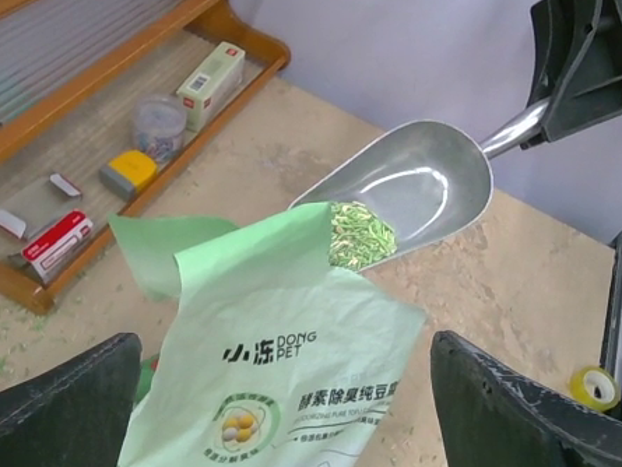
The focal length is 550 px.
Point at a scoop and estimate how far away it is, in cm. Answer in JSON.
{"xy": [424, 176], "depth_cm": 38.3}
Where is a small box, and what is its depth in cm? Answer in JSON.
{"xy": [213, 83], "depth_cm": 64.8}
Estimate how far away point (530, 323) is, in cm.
62.4
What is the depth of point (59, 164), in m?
0.598
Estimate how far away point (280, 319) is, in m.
0.299
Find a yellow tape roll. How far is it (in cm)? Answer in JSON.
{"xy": [591, 386], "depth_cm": 57.5}
